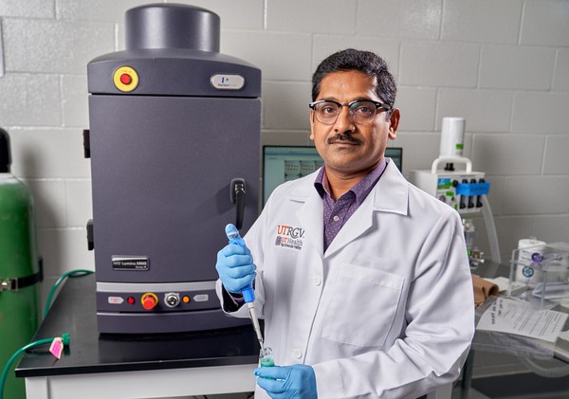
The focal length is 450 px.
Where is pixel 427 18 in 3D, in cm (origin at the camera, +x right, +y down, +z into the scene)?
(60, -76, 189)

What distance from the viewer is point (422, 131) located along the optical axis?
6.46ft

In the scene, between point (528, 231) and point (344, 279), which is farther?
point (528, 231)

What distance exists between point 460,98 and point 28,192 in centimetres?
176

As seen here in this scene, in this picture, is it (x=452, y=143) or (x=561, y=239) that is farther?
(x=561, y=239)

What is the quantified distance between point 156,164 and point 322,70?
0.47 meters

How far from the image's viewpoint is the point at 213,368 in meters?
1.17

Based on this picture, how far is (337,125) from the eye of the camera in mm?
920

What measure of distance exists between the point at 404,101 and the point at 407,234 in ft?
3.64

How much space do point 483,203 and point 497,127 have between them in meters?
0.43

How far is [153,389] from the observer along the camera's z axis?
1.15 m

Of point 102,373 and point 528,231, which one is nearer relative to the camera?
point 102,373

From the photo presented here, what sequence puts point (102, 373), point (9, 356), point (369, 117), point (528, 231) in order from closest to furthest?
point (369, 117) → point (102, 373) → point (9, 356) → point (528, 231)

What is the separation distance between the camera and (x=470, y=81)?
6.52 ft

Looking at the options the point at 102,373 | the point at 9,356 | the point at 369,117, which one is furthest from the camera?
the point at 9,356

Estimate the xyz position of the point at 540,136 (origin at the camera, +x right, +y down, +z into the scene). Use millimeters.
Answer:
(1204, -295, 2123)

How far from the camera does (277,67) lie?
178 centimetres

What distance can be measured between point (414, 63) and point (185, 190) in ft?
4.04

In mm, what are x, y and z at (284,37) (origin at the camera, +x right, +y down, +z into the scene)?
(-2, -632, 1758)

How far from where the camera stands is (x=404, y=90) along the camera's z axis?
6.29 feet

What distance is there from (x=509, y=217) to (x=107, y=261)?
181cm

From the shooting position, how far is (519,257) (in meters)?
1.65

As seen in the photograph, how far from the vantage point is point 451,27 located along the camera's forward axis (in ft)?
6.31
